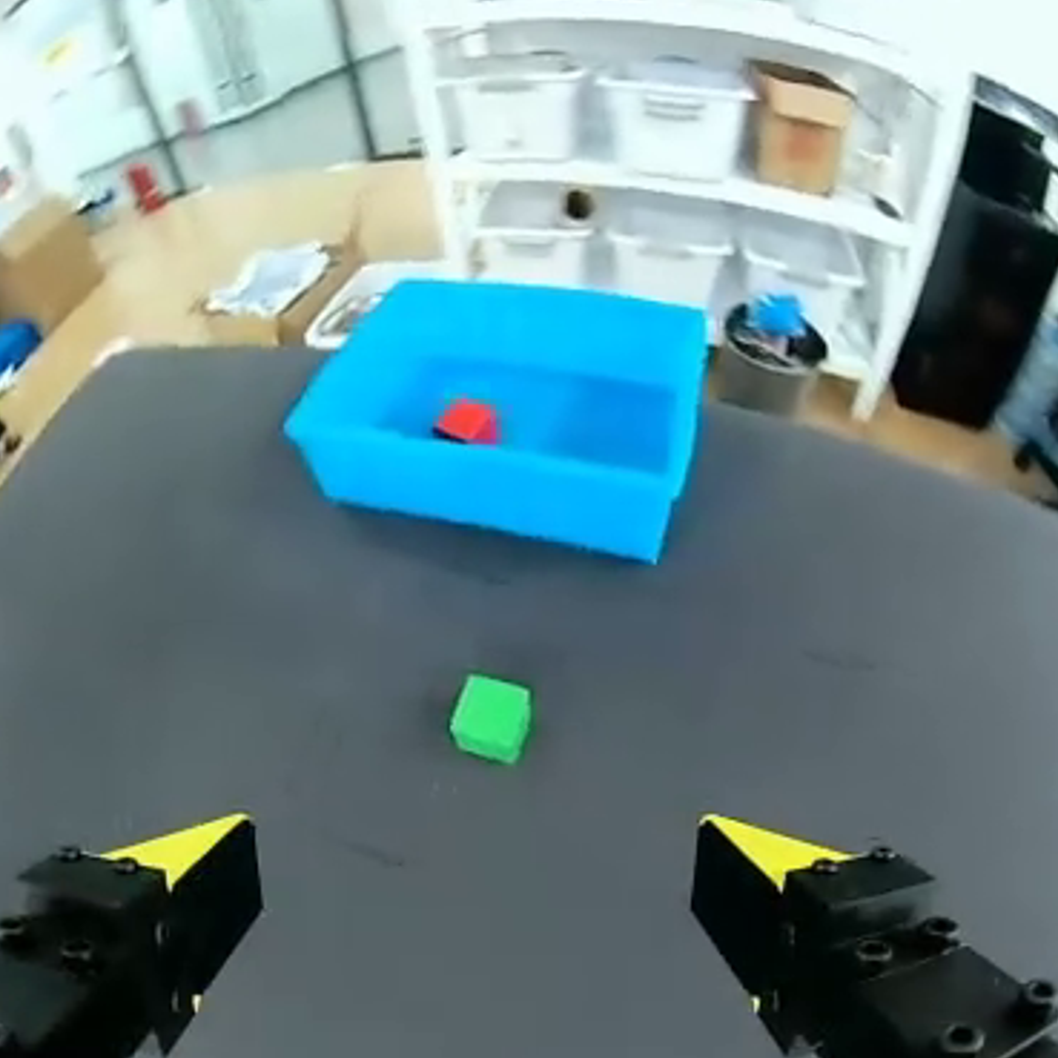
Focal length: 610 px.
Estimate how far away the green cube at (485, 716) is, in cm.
27.4
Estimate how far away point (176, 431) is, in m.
0.45
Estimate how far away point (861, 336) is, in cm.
125.7
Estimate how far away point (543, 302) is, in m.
0.38
